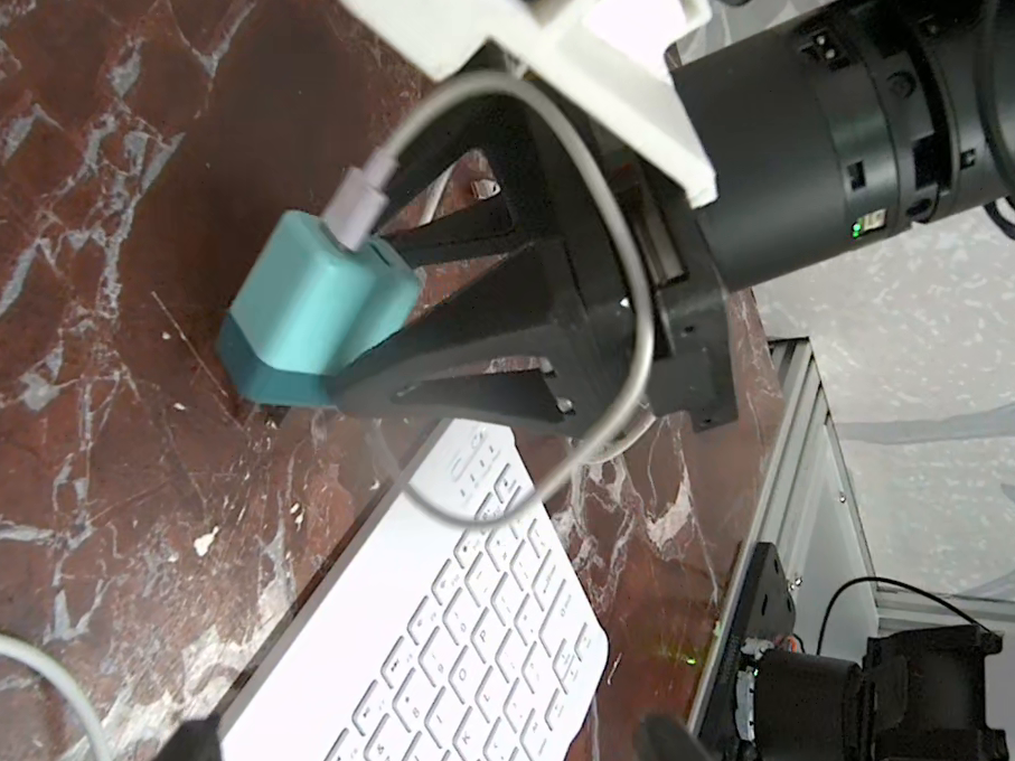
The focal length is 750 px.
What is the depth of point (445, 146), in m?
0.204
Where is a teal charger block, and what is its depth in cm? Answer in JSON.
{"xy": [326, 300], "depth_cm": 19.6}
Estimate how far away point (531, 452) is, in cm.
33.4
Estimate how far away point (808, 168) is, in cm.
17.1
